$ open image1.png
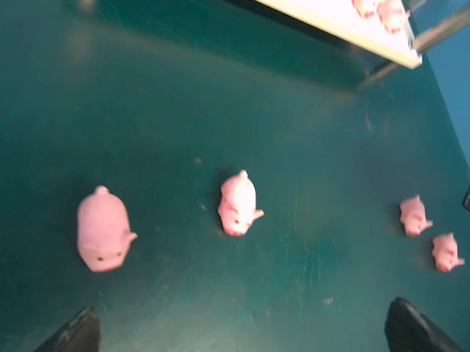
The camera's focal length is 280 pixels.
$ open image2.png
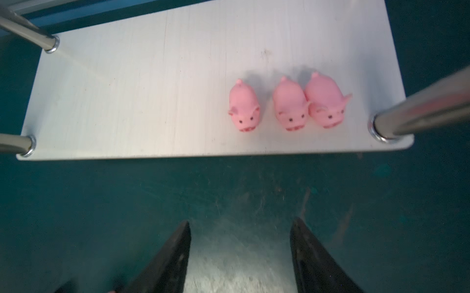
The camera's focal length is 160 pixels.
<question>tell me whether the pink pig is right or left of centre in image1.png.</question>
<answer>Left.</answer>
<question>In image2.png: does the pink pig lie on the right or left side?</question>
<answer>Right.</answer>
